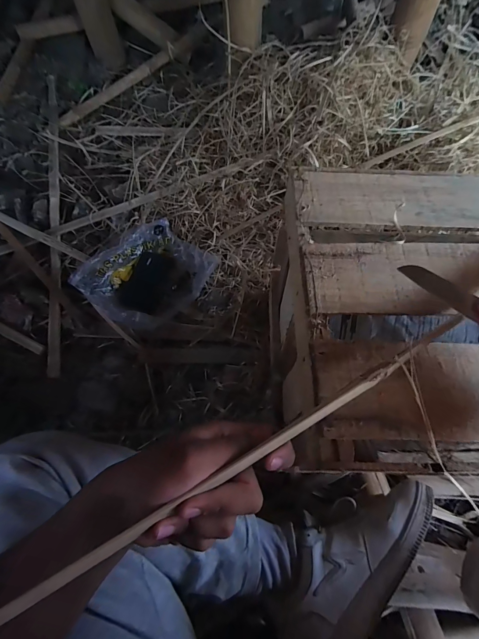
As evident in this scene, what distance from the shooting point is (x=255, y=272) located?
73.1cm

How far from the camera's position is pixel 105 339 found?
72.2cm

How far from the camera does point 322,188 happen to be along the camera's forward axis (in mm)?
398

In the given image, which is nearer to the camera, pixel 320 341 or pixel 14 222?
pixel 320 341

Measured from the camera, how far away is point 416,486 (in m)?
0.46

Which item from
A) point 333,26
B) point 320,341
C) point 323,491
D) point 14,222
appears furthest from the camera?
point 333,26

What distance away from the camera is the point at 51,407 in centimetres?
63.5

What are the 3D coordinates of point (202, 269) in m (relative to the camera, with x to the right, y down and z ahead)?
(-0.086, -0.118, 0.733)

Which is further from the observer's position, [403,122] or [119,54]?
[119,54]

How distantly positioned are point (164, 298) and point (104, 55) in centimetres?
86.4

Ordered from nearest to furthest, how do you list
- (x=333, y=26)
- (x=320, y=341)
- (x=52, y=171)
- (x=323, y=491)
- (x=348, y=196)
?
(x=320, y=341) < (x=348, y=196) < (x=323, y=491) < (x=52, y=171) < (x=333, y=26)

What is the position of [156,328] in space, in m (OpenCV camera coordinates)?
(-0.185, 0.020, 0.694)

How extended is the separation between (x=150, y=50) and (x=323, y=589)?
58.69 inches

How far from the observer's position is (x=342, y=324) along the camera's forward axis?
566 mm

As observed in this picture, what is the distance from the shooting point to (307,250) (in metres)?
0.35

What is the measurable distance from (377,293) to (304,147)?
550 mm

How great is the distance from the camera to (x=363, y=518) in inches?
17.43

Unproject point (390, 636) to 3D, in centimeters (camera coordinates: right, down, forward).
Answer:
(24.4, 51.2, 50.2)

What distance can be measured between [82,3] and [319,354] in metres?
1.18

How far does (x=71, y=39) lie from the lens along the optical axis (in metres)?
0.99

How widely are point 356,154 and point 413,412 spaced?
2.316ft

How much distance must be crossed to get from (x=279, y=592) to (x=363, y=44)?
1109mm

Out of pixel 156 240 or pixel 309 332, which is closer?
pixel 309 332
